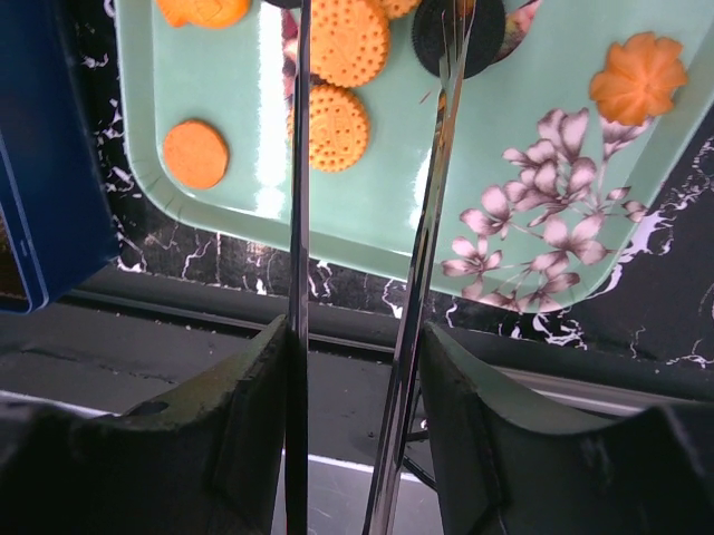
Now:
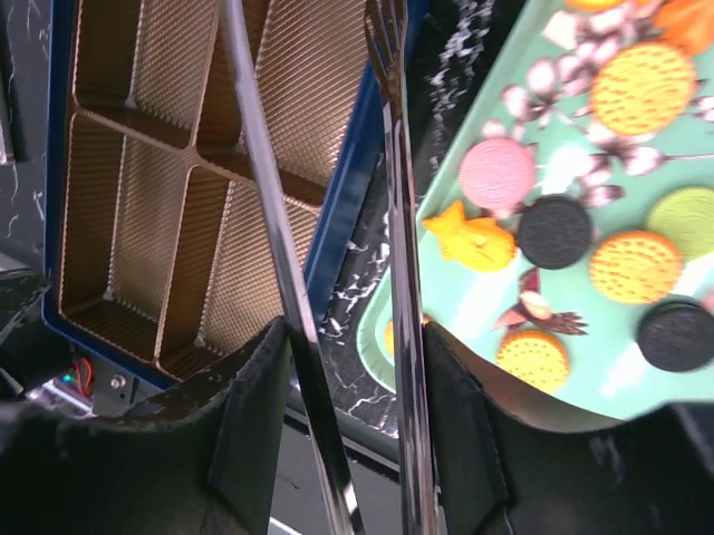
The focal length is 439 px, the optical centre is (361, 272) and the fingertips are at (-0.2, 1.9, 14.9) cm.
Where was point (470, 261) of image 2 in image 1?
[200, 16]
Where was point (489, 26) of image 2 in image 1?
out of view
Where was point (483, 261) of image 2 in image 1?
[212, 10]
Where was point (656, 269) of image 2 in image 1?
out of view
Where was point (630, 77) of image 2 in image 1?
out of view
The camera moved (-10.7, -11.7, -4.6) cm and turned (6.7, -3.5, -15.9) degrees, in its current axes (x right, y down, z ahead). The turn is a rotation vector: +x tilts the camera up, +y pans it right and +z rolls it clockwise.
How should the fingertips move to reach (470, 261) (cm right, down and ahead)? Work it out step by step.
Same point in image 1: (200, 16)
Lens distortion: small
With the camera's turn undone = (200, 16) rotated by (-6.7, 3.5, 15.9) degrees = (301, 56)
Disparity in y = 56 − 261 = -205 px
Pixels from centre = 56 − 272 = -216 px
Depth = (focal length × move down − pixels from centre × move ahead) / disparity = (439 × (-11.7) − (-216) × (-4.6)) / (-205) = (-5136.3 − 993.6) / (-205) = -6129.9 / (-205) = 29.9 cm
Right of the camera = (x − centre x) × depth / focal length = (470 − 361) × 29.9 / 439 = 7.4 cm
Down from the camera = (y − centre y) × depth / focal length = (261 − 272) × 29.9 / 439 = -0.7 cm
From the fingertips = (right, down, depth) − fingertips = (7.4, -0.7, 29.9) − (-0.2, 1.9, 14.9) = (7.6, -2.6, 15.0) cm
Between the fingers? no
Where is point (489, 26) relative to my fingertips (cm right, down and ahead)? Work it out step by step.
Same point in image 1: out of view, so can't triangulate
Depth by eye ≈ 26.9 cm
Right of the camera ≈ 7.9 cm
Down from the camera ≈ -15.3 cm
From the fingertips = (right, down, depth) − fingertips = (7.9, -15.3, 26.9) − (-0.2, 1.9, 14.9) = (8.1, -17.2, 12.0) cm
Between the fingers? no
